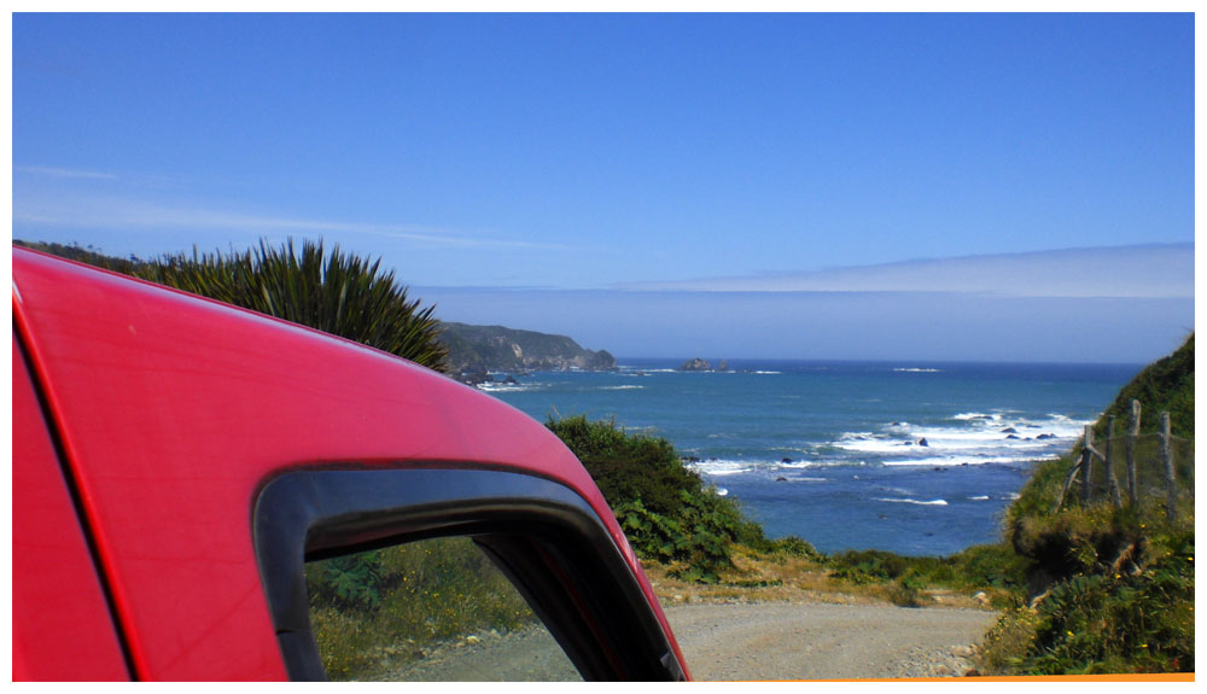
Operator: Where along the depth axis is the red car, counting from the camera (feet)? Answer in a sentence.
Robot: I'd say 4.7 ft.
